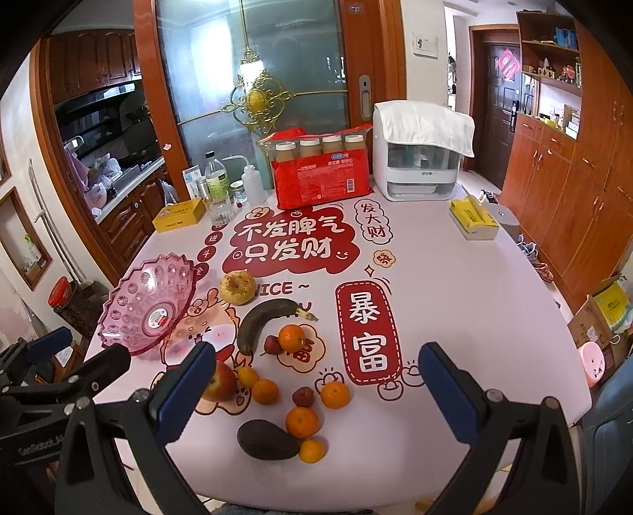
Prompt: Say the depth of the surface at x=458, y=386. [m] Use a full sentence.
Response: Measured from the camera, the surface at x=458, y=386 is 0.071 m away.

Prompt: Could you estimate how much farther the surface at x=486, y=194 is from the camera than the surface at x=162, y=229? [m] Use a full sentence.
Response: Taking the surface at x=162, y=229 as the reference, the surface at x=486, y=194 is farther away by 1.242 m.

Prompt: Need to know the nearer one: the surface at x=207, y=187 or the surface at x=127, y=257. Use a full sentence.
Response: Between the surface at x=127, y=257 and the surface at x=207, y=187, the nearer to the camera turns out to be the surface at x=207, y=187.

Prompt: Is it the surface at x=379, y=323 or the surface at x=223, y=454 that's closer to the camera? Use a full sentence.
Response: Looking at the surface at x=379, y=323 and the surface at x=223, y=454, what sits nearer the lens is the surface at x=223, y=454.

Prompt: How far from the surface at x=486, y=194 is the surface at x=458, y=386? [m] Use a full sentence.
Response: Taking depth into account, the surface at x=458, y=386 and the surface at x=486, y=194 are 2.669 m apart.

